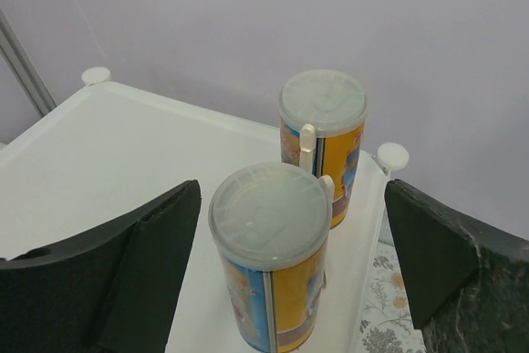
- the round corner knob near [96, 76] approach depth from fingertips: 11.4 inches
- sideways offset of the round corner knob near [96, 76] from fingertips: Left: 10.5 inches
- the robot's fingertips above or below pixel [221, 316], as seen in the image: Above
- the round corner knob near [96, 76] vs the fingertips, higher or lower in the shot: Higher
